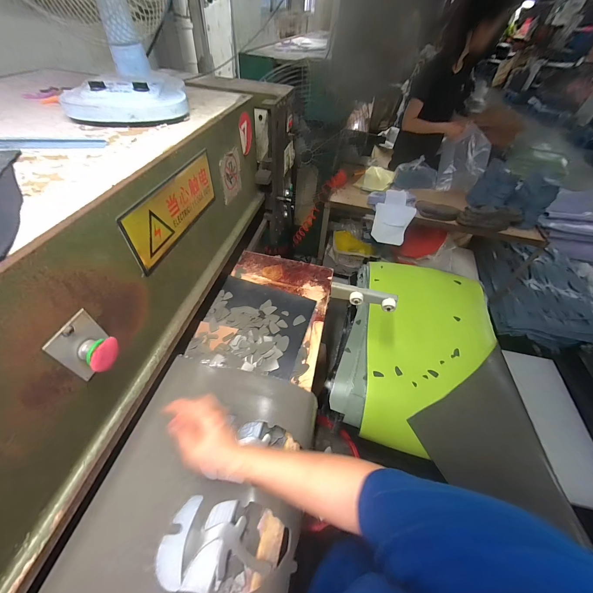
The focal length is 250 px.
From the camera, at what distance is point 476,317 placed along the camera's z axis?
1107 mm

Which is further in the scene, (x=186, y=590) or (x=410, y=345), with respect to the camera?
(x=410, y=345)

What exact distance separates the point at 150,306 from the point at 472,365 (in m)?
1.062

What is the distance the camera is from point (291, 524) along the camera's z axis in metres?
0.416

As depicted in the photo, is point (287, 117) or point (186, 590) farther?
point (287, 117)

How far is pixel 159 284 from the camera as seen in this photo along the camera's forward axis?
470 millimetres

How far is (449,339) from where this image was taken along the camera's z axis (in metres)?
1.010

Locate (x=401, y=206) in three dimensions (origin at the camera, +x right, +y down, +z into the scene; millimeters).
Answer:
(564, -487, 1374)

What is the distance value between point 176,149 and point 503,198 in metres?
1.486

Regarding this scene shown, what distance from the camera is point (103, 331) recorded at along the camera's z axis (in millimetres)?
365

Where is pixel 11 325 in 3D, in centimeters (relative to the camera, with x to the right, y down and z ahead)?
(-28.5, 2.9, 25.5)

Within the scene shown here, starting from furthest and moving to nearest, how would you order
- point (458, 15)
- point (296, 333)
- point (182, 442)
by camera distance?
point (458, 15)
point (296, 333)
point (182, 442)

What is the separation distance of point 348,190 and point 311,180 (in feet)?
0.736

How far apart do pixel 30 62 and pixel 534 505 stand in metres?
2.677

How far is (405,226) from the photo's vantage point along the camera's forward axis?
133.1cm

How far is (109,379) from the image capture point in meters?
0.392

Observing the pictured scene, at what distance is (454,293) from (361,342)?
20.54 inches

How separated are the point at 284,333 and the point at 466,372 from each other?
0.728 meters

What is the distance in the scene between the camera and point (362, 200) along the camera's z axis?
4.845 ft

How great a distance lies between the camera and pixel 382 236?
1359mm

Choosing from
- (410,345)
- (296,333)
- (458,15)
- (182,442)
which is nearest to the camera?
(182,442)

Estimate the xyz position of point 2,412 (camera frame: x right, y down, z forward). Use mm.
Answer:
(-302, 119, 262)
